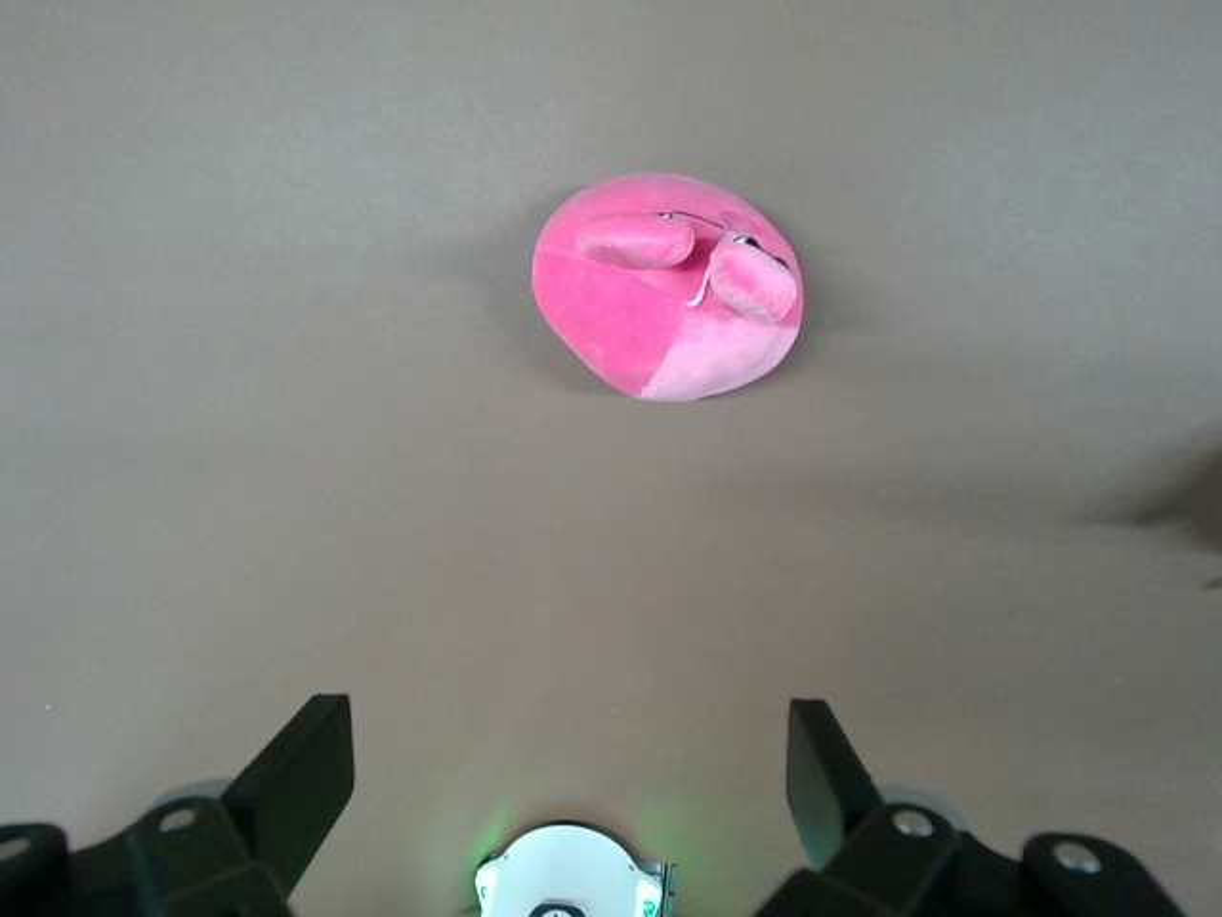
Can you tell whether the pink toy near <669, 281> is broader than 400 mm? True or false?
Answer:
False.
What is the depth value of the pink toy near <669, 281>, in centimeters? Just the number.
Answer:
43.0
